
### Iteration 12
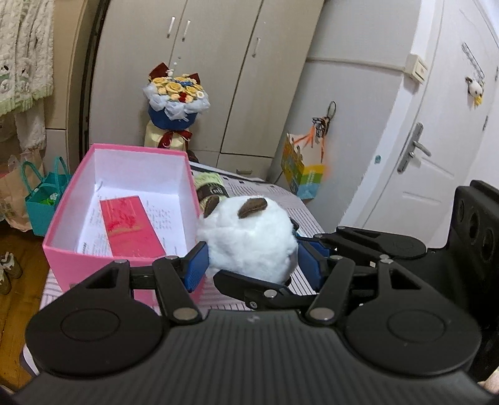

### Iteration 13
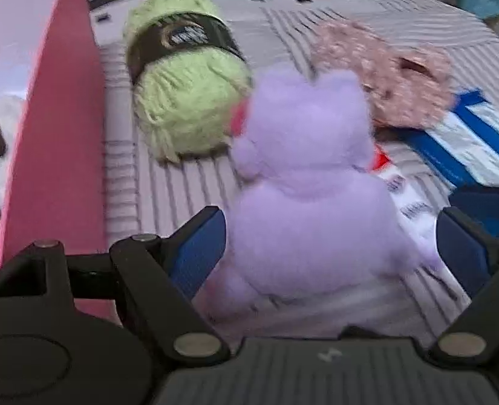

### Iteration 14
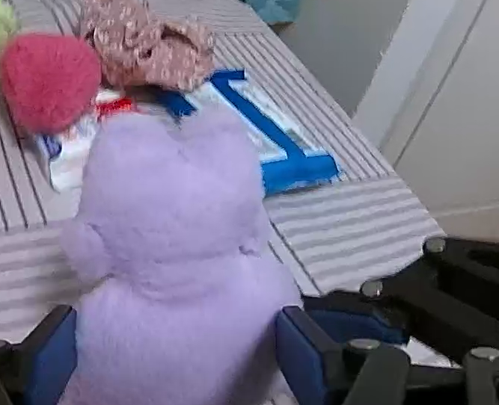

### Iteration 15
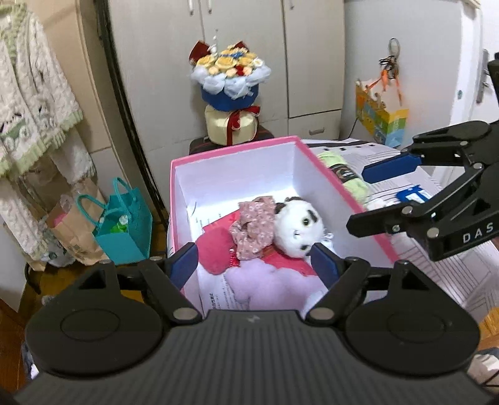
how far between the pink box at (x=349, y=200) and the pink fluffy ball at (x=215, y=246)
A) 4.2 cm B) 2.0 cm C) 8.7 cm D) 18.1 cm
D
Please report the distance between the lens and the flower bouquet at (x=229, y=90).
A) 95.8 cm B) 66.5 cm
B
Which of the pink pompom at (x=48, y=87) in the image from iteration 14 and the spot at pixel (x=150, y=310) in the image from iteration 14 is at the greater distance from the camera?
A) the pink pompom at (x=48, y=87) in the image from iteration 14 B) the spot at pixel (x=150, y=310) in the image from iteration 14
A
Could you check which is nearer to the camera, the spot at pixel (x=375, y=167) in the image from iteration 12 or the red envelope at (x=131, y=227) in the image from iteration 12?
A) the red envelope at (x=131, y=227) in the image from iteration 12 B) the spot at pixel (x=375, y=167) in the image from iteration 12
A
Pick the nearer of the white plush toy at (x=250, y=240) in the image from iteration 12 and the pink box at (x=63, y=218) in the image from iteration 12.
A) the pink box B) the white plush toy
B
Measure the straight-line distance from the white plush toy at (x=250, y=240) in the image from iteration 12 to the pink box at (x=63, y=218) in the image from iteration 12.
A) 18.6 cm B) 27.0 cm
B
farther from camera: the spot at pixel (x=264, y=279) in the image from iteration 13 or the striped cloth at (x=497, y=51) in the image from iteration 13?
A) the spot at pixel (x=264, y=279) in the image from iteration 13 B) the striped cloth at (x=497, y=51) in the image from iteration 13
B
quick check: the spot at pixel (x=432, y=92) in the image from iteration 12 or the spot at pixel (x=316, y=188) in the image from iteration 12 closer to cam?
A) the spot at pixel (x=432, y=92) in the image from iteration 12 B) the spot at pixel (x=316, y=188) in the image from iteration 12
A
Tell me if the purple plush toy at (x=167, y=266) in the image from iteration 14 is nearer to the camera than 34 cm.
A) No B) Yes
B
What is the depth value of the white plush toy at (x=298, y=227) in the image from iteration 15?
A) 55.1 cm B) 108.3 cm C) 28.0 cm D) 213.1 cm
C
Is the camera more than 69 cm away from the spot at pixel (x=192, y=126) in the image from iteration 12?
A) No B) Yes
B
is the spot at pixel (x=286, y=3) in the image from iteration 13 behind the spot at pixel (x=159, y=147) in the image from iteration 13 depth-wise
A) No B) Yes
B
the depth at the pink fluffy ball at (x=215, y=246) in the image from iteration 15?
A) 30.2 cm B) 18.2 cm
A
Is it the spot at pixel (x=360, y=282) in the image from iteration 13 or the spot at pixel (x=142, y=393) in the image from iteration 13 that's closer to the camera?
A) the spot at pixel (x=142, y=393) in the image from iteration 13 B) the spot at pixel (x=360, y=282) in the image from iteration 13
A
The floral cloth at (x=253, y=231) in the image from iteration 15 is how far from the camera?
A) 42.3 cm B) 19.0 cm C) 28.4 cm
C
